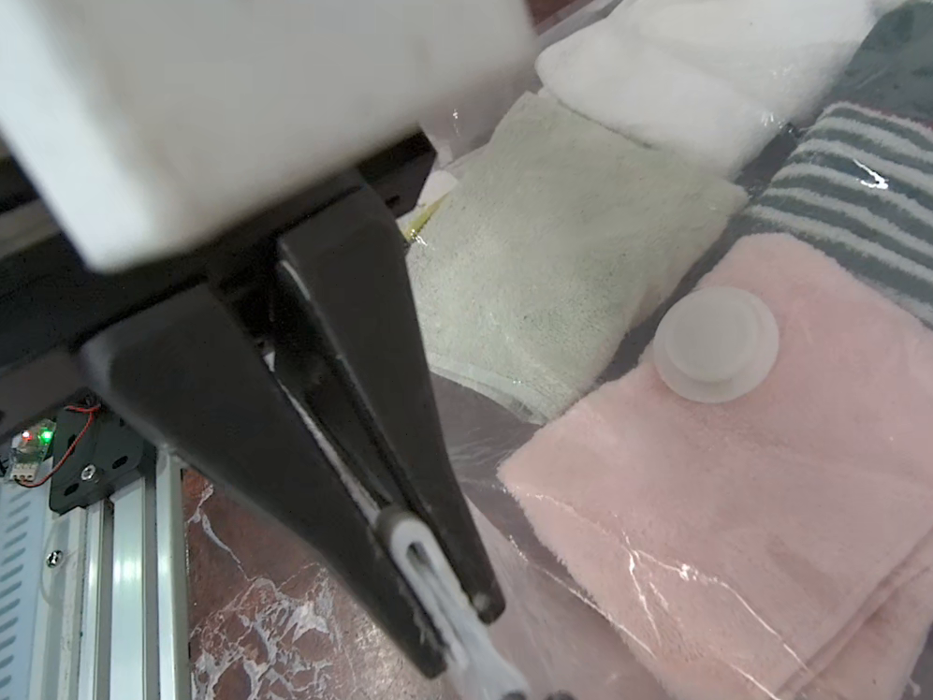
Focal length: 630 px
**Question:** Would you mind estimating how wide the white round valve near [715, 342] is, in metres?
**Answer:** 0.056 m

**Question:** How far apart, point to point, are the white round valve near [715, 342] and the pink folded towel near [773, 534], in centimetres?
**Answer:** 8.1 cm

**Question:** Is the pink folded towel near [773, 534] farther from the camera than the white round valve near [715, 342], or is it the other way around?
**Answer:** the white round valve

